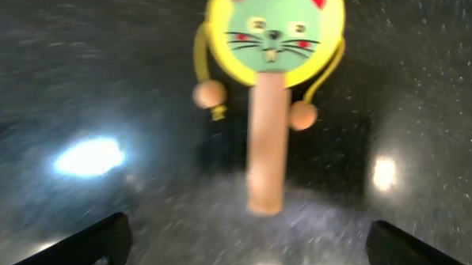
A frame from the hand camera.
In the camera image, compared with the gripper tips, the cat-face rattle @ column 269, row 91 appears higher.
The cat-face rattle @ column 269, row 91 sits 49 mm from the gripper's fingertips.
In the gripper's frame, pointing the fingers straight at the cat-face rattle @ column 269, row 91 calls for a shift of 6 mm to the right and 45 mm up.
